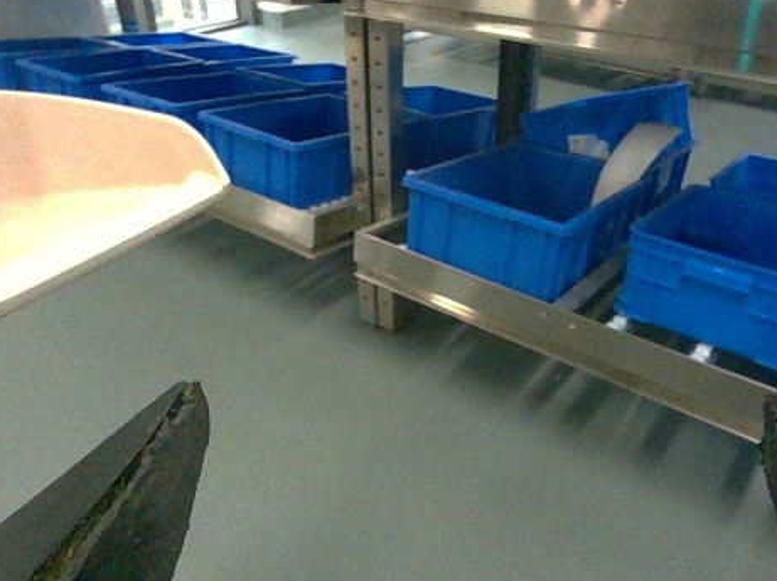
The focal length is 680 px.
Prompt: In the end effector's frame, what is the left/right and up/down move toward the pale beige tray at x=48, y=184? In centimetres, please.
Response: You'd move 17.7 centimetres left and 5.4 centimetres down.

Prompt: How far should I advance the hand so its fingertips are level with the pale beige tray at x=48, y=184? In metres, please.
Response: 0.203 metres in the pointing direction.

